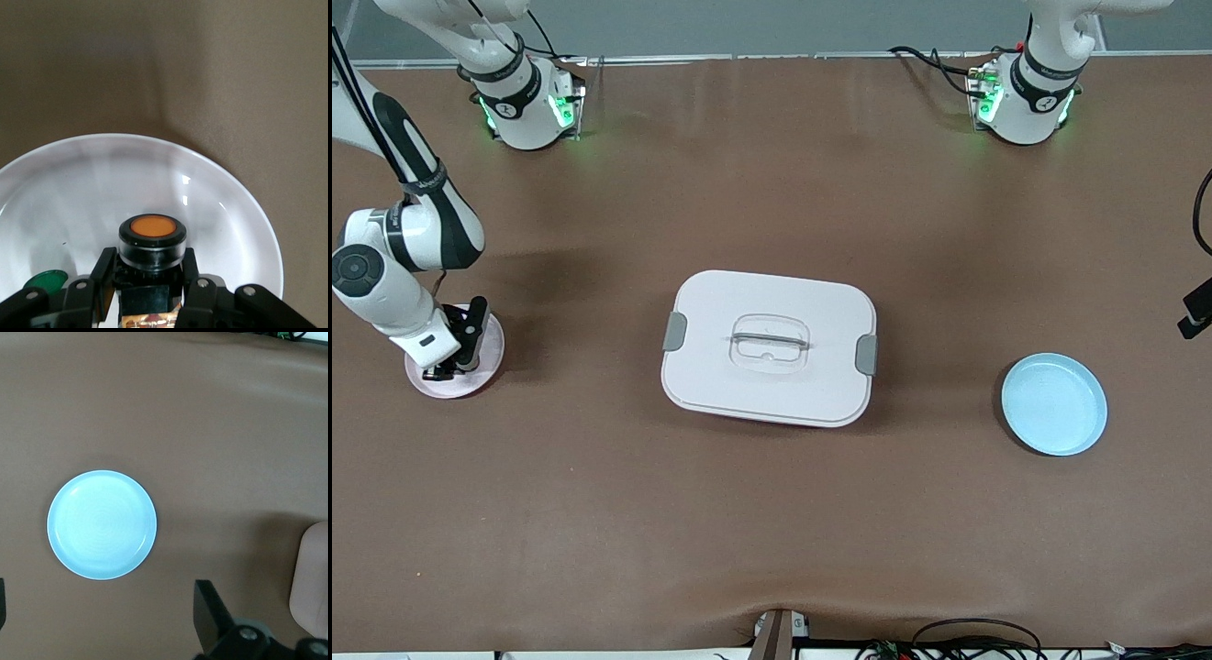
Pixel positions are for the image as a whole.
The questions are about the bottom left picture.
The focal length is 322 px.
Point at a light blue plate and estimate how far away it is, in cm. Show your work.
Position in the image: (102, 525)
Opposite edges: (46, 525), (156, 525)
Size in the image = 156 - 46 = 110 px
True size ~ 18.8 cm
Distance from the camera = focal length * true size / size in the image = 322 * 18.8 / 110 = 55.0 cm
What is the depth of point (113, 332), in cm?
58.3
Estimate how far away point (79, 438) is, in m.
0.569
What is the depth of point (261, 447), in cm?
59.7
